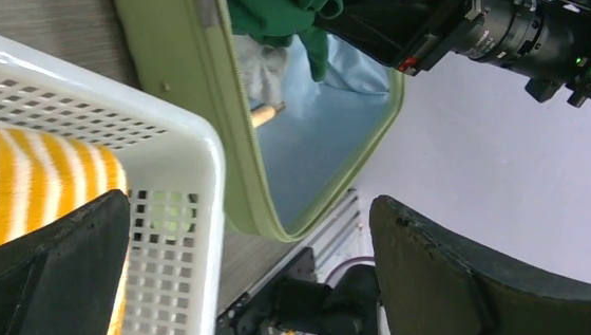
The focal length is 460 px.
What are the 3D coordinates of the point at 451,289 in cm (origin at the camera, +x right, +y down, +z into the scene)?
(2.9, 2.3, 9.1)

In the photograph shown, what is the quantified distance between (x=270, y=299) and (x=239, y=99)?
0.327 metres

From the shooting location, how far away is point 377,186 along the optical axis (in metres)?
0.840

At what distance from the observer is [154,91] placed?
36.7cm

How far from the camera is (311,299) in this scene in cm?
56.2

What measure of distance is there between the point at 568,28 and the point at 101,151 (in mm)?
335

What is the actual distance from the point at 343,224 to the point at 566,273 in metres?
0.342

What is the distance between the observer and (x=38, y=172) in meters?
0.212

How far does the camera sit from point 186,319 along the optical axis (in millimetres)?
312

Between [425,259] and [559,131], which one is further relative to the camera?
[559,131]

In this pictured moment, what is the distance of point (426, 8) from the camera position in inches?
12.88

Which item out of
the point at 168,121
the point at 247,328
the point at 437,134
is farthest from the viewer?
the point at 437,134

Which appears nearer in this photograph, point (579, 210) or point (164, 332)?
point (164, 332)

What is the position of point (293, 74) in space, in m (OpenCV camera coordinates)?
(-0.003, -0.124, 0.605)

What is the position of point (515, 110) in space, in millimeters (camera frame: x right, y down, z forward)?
(320, -84, 691)

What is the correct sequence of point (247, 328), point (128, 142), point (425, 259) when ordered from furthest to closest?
1. point (247, 328)
2. point (128, 142)
3. point (425, 259)

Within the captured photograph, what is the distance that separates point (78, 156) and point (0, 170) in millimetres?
47

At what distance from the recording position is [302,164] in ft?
1.727

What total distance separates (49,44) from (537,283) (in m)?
0.340

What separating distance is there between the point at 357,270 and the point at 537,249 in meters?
0.352

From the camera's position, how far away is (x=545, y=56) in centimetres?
34.9

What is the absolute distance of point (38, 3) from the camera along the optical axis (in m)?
0.306
